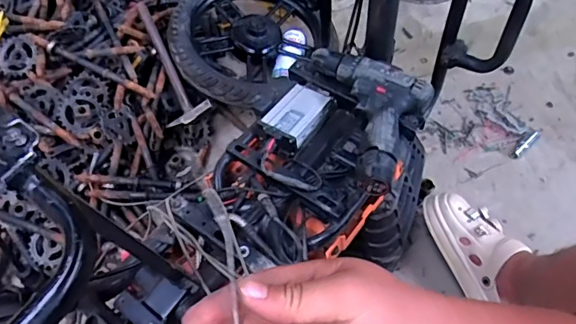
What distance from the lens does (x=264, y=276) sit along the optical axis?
0.29 m

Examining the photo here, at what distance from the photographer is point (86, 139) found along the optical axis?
3.370 feet

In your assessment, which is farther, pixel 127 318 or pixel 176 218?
pixel 176 218

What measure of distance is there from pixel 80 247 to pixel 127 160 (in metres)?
0.83

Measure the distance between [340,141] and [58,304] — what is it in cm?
51.0

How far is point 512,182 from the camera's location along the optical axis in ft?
3.41

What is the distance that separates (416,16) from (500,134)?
446mm

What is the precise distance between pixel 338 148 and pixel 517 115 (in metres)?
0.65

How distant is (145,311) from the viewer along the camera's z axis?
1.840 ft

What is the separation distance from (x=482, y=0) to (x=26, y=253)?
1250mm

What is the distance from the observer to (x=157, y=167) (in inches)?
41.70

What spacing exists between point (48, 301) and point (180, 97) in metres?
0.85

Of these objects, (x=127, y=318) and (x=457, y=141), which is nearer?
(x=127, y=318)

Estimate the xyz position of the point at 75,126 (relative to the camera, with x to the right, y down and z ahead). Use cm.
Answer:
(-45.5, -7.6, 101.0)

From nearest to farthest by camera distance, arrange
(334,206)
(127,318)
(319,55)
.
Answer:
(127,318), (334,206), (319,55)

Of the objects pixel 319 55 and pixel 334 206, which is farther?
pixel 319 55

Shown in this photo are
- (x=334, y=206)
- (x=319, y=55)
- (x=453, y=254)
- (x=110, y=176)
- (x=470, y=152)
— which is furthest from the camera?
(x=470, y=152)

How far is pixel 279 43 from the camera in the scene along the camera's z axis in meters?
1.17

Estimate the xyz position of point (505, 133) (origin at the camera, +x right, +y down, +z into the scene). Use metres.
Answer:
(0.509, -0.066, 1.104)

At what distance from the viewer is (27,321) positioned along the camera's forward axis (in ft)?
0.79

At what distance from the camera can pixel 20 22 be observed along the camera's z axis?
1086 mm

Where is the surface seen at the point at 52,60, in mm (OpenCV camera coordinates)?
(-517, -222, 1032)

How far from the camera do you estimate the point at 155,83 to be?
1.09 metres
